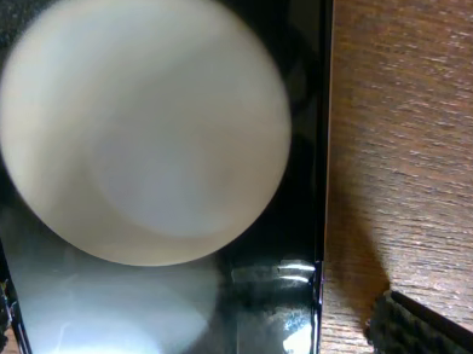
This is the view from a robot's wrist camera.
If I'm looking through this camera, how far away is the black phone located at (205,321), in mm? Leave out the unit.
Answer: 97
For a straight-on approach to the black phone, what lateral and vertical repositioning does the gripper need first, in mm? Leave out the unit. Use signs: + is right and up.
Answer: [+3, -4]
